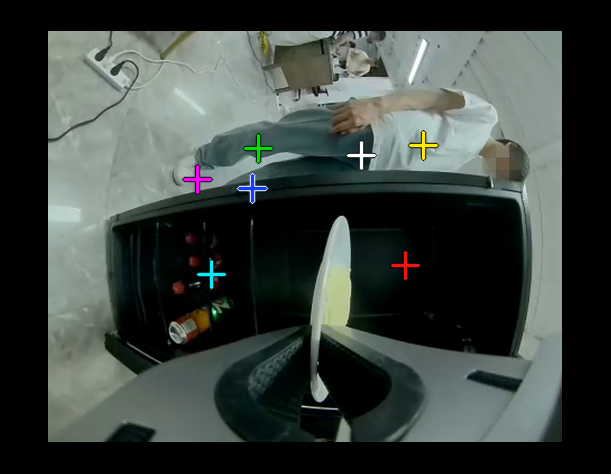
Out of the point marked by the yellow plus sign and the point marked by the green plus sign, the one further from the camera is the point marked by the green plus sign.
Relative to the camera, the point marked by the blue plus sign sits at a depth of 25.7 cm.
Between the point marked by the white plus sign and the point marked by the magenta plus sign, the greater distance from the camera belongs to the point marked by the magenta plus sign.
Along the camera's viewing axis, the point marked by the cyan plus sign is 44.2 cm out.
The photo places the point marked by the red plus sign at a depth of 47.6 cm.
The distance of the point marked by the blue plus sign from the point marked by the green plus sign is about 40.7 cm.
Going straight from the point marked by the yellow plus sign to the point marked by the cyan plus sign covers 73.7 cm.
